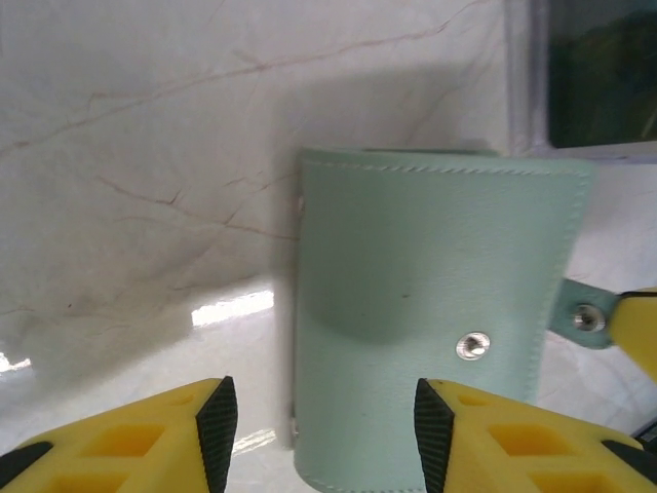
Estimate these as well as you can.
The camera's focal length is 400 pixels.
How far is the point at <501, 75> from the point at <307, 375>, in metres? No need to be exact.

roughly 0.12 metres

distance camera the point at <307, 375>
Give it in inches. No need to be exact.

roughly 5 inches

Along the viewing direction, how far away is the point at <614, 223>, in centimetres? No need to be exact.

roughly 21 centimetres

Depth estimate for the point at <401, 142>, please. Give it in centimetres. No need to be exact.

roughly 12 centimetres

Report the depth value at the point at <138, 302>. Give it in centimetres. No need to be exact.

roughly 10 centimetres

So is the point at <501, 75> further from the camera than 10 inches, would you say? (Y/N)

N

